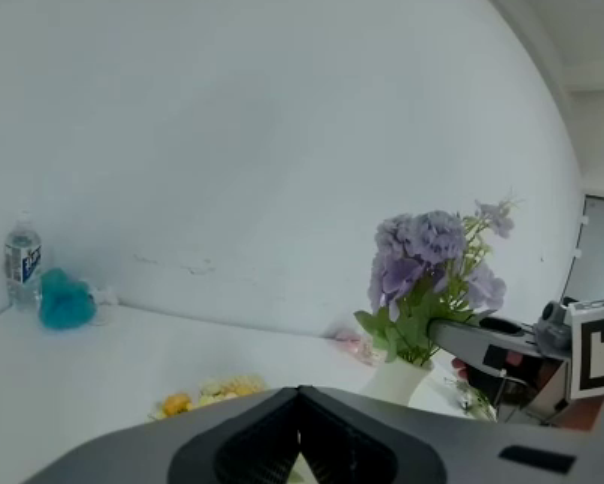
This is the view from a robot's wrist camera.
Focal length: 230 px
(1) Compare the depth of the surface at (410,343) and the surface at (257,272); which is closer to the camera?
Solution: surface at (410,343)
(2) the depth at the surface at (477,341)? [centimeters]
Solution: 15.6
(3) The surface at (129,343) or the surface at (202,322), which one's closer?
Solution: surface at (129,343)
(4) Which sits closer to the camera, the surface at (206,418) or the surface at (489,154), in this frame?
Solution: surface at (206,418)
